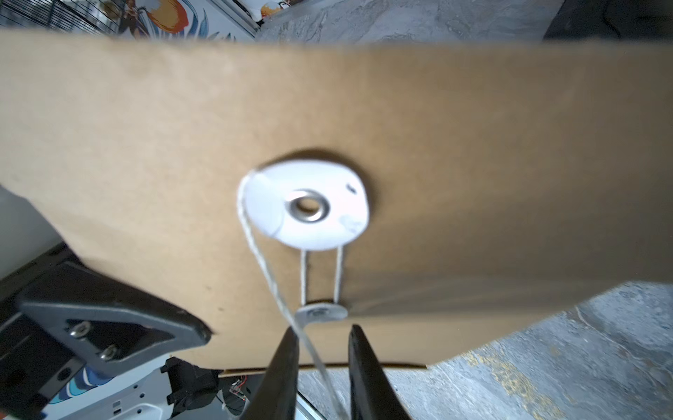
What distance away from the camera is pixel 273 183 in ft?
0.156

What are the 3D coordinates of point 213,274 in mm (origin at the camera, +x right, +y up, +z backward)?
(-40, -23, -83)

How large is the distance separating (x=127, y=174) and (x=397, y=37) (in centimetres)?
47.0

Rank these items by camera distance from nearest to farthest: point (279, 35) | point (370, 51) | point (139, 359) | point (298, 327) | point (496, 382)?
point (370, 51), point (298, 327), point (139, 359), point (496, 382), point (279, 35)

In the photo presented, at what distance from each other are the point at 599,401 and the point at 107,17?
787mm

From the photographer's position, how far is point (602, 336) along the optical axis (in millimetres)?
227

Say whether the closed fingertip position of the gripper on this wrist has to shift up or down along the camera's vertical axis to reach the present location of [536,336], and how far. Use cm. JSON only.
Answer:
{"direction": "down", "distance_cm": 8.1}

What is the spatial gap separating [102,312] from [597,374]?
39.6 centimetres

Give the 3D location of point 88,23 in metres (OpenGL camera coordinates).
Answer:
(-0.363, 0.259, -0.358)

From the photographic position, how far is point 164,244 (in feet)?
0.229

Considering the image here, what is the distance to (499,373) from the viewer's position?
0.266 m

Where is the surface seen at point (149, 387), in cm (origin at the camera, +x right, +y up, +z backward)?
(-28.2, -27.1, -37.5)

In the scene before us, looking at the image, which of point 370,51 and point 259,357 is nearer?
point 370,51

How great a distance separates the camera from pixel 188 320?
0.110 m

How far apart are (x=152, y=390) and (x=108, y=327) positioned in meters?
0.367

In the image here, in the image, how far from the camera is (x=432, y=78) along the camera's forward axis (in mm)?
37

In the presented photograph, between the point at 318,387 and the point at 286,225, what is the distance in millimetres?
442

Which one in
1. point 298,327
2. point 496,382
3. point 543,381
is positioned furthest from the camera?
point 496,382

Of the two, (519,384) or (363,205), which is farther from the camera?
(519,384)

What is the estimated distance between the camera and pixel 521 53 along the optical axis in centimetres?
3.5

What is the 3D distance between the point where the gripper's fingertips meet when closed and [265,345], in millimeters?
54

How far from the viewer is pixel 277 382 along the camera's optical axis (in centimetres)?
6.5

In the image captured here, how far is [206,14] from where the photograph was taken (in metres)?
0.616

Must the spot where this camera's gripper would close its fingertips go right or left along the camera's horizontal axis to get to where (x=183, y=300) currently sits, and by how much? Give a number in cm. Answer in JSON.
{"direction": "left", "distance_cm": 6.3}

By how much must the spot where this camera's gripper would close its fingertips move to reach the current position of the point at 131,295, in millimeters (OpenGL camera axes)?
(-92, 11, -15)

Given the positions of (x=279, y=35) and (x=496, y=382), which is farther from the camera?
(x=279, y=35)

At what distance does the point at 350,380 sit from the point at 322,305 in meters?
0.027
